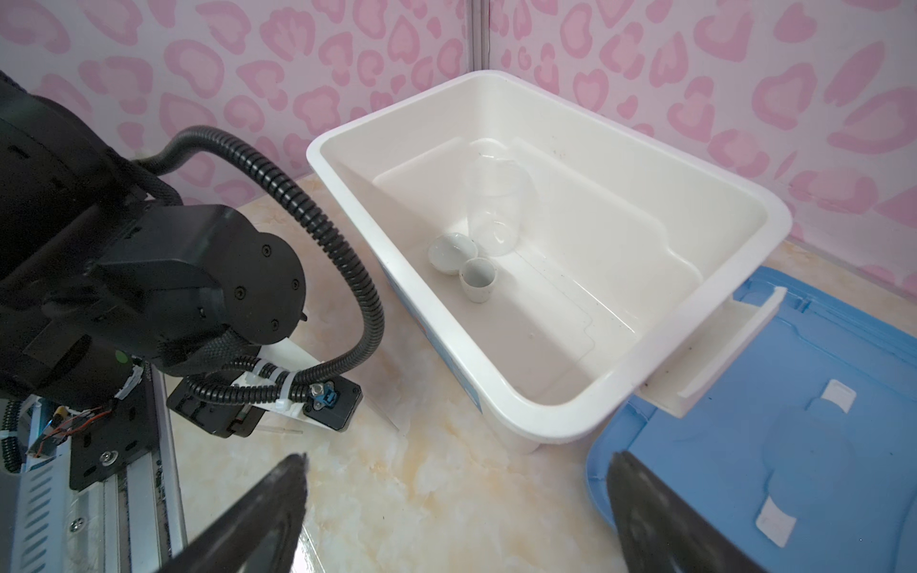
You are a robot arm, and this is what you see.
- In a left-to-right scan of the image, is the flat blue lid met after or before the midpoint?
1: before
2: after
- 2
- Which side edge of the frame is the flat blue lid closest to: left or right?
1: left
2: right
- 2
